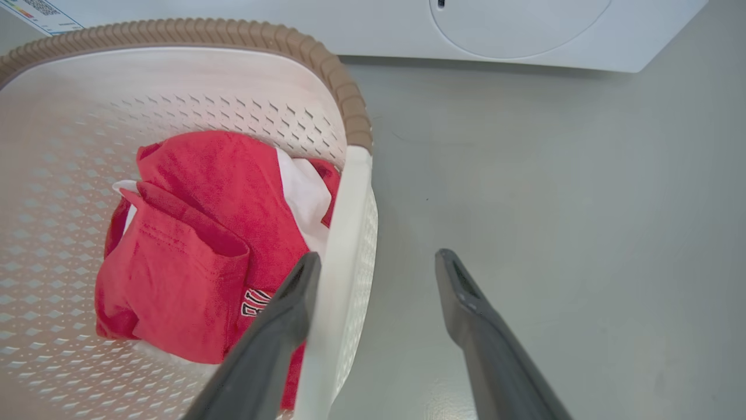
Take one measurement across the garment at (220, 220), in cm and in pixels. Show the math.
Actual size ≈ 16.0 cm
Edges: (182, 357), (245, 136)
Size in pixels = sqrt((245 - 182)^2 + (357 - 136)^2) = 230 px
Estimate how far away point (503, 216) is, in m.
0.241
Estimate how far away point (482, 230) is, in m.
0.242
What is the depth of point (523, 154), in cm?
24.6
